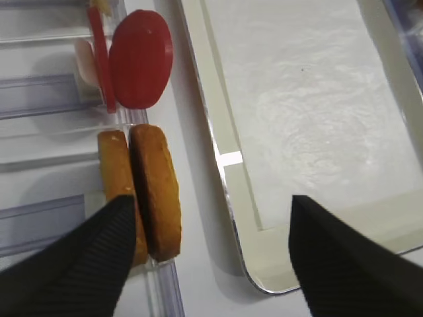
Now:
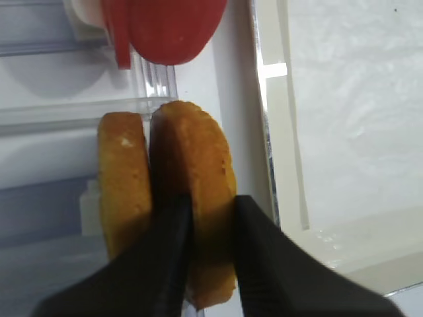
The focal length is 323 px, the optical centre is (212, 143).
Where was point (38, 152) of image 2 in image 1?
[51, 178]
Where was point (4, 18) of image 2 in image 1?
[33, 92]
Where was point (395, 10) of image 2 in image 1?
[302, 70]
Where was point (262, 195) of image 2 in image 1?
[220, 203]
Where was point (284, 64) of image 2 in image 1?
[226, 108]
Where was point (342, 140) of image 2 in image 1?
[278, 159]
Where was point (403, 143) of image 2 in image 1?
[326, 159]
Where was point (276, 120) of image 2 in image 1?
[225, 147]
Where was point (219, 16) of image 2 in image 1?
[168, 73]
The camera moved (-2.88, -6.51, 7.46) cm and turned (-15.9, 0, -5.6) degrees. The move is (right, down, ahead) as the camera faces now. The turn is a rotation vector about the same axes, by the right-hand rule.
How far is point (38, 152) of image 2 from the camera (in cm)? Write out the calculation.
Match in image 1: (51, 178)
Lens distortion: small
Without the rotation = (51, 178) rotated by (15.9, 0, 5.6) degrees = (50, 72)
Shift in y = 72 - 152 = -80 px
Pixels from centre = 72 - 143 = -71 px
Depth = (focal length × move down - pixels from centre × move ahead) / shift = (323 × (-6.51) - (-71) × 7.46) / (-80) = (-2102.73 - (-529.66)) / (-80) = -1573.07 / (-80) = 19.7 cm
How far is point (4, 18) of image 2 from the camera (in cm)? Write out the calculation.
Match in image 1: (33, 92)
Lens distortion: small
Without the rotation = (33, 92) rotated by (15.9, 0, 5.6) degrees = (27, -26)
Shift in y = -26 - 18 = -44 px
Pixels from centre = -26 - 143 = -169 px
Depth = (focal length × move down - pixels from centre × move ahead) / shift = (323 × (-6.51) - (-169) × 7.46) / (-44) = (-2102.73 - (-1260.74)) / (-44) = -841.99 / (-44) = 19.1 cm
